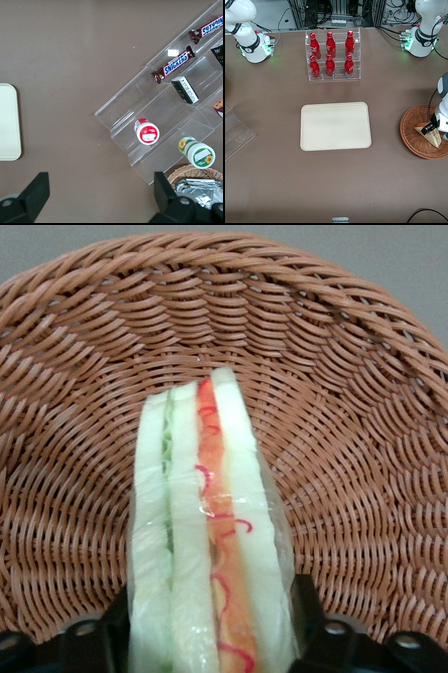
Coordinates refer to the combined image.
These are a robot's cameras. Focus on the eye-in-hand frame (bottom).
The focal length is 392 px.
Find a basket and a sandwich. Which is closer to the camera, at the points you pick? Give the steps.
Basket: pixel (381, 420), depth ≈ 20.4 cm
Sandwich: pixel (205, 553), depth ≈ 13.2 cm
Depths: 13.2 < 20.4
Answer: sandwich
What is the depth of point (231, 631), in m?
0.121
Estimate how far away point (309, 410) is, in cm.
21.1
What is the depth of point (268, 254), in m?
0.162
